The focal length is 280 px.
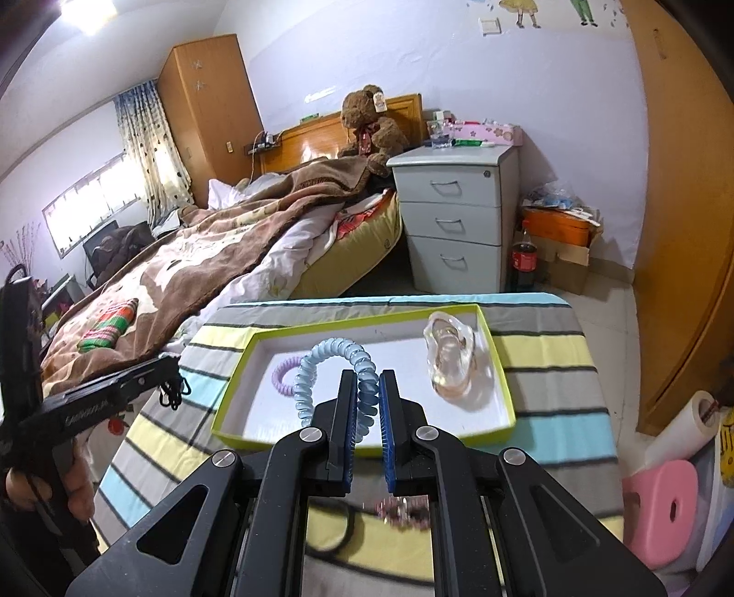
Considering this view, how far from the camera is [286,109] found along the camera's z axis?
162.7 centimetres

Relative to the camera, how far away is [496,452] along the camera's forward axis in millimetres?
194

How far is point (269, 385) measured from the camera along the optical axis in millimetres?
309

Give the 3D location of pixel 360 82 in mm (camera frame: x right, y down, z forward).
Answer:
(-26, -1251, 1199)

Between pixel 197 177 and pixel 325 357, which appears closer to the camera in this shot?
pixel 325 357

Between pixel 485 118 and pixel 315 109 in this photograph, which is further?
pixel 315 109

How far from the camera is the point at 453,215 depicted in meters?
0.904

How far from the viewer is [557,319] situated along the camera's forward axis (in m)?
0.283

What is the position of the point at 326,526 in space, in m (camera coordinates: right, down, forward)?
(-0.031, 0.175, 0.176)

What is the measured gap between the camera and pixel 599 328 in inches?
31.11

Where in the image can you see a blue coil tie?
(328,368)

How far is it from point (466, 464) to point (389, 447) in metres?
0.023

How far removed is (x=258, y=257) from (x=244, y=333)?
0.426m

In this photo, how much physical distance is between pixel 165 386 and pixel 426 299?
317mm

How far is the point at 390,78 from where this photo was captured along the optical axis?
1.090 metres

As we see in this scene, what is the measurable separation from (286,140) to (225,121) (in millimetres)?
578

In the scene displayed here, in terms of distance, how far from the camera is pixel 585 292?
943 millimetres

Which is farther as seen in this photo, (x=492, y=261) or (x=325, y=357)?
(x=492, y=261)
